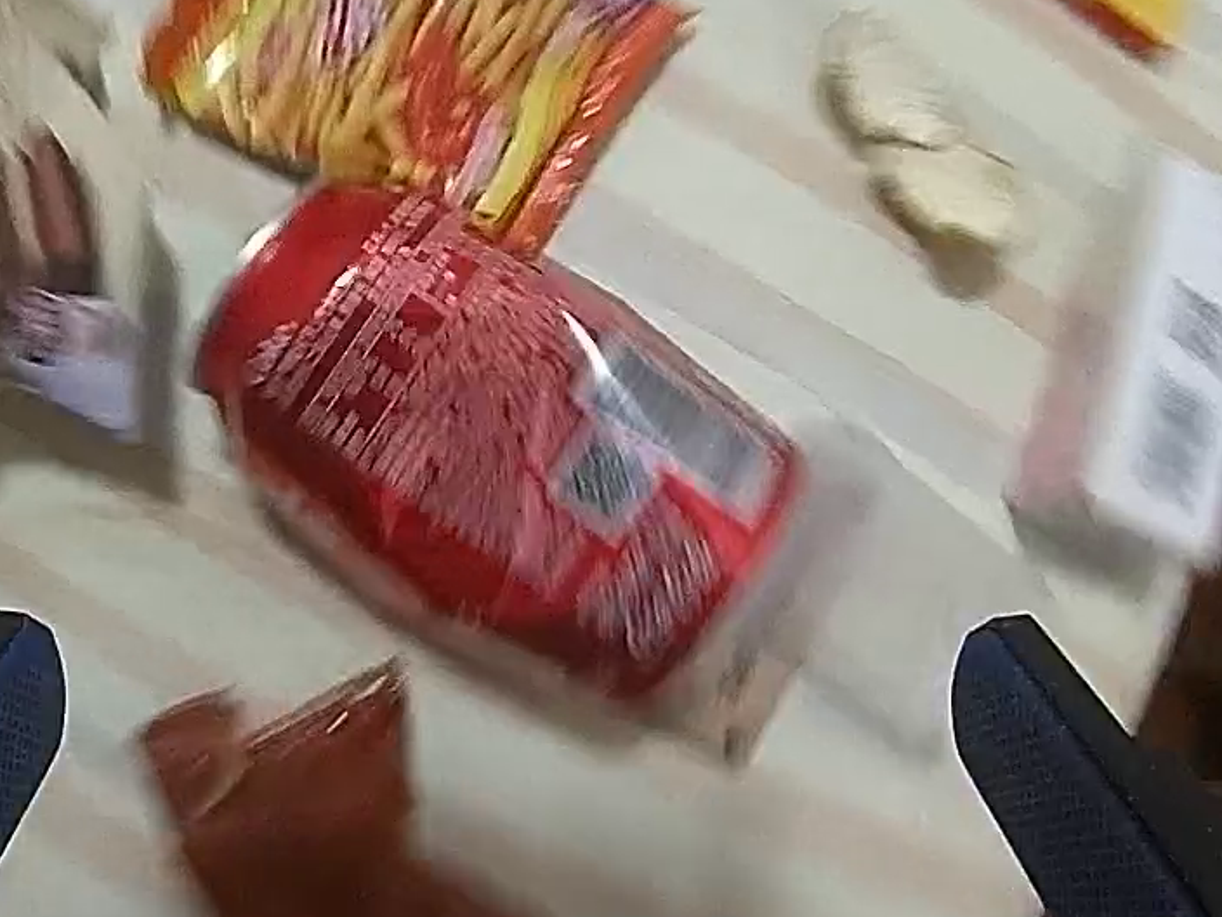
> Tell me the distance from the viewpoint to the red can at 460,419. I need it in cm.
17.0 cm
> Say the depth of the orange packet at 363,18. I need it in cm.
22.3 cm
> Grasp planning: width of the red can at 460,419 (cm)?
6.6 cm
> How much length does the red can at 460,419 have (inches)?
3.8 in
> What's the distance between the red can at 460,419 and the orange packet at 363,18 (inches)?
3.9 in
